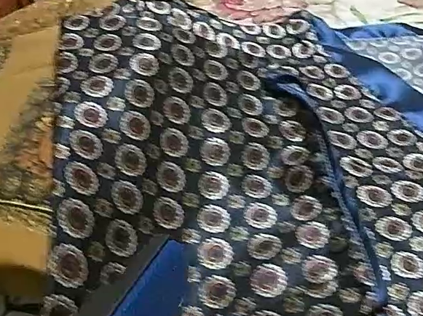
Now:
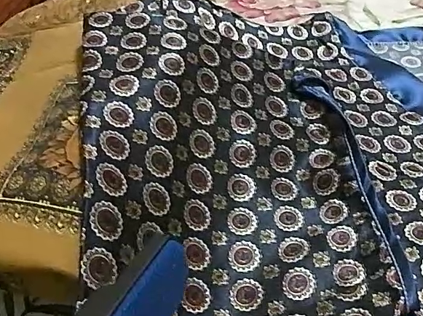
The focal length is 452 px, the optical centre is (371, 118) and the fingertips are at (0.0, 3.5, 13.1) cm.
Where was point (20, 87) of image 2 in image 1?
[0, 91]
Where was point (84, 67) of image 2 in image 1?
[59, 69]
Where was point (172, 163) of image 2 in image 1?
[144, 161]
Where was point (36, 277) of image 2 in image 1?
[10, 275]
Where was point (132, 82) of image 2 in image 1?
[105, 83]
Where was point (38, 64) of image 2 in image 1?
[17, 67]
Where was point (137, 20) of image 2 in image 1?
[112, 22]
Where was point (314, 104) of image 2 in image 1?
[288, 101]
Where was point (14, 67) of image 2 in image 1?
out of view
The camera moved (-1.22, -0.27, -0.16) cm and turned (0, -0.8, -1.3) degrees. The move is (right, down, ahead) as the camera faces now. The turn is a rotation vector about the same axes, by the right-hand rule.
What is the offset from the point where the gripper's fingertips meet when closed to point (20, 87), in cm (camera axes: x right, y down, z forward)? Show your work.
Match in image 1: (0, 91)
Lens distortion: too large to triangulate
Depth ≈ 21.1 cm
Right of the camera ≈ -21.2 cm
Down from the camera ≈ -1.9 cm
From the fingertips = (right, down, depth) - fingertips = (-21.2, -1.9, 21.1) - (0.0, 3.5, 13.1) = (-21.2, -5.4, 8.0) cm
Between the fingers? no
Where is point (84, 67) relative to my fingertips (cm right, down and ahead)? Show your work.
Match in image 1: (59, 69)
Lens distortion: too large to triangulate
Depth ≈ 20.0 cm
Right of the camera ≈ -15.0 cm
Down from the camera ≈ -2.7 cm
From the fingertips = (right, down, depth) - fingertips = (-15.0, -2.7, 20.0) - (0.0, 3.5, 13.1) = (-15.0, -6.2, 6.9) cm
Between the fingers? no
